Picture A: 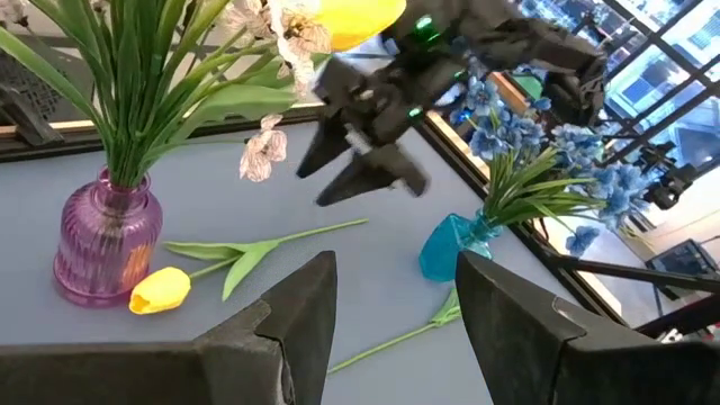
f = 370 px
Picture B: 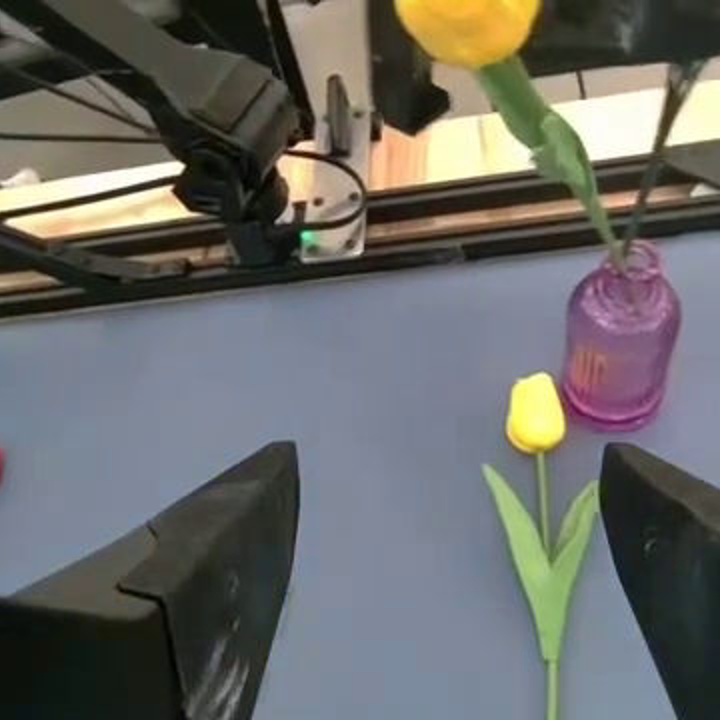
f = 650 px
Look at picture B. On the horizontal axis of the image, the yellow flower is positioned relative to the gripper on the right.
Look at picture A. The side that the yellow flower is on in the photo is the left.
